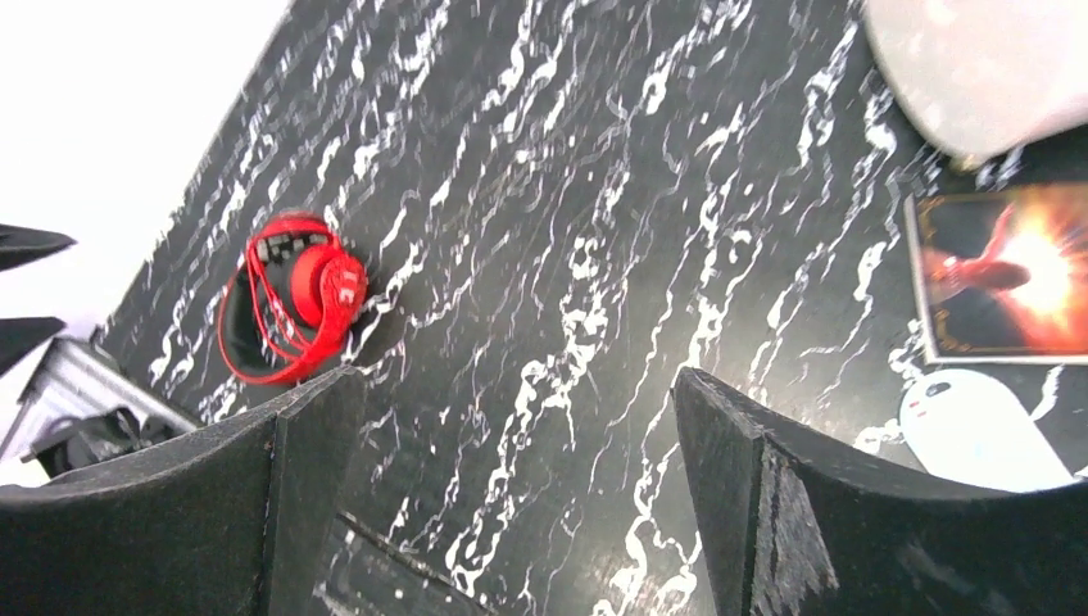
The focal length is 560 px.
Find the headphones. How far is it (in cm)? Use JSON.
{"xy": [300, 266], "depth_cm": 54.8}
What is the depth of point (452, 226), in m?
0.61
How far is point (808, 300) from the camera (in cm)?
47.8
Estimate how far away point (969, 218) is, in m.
0.45
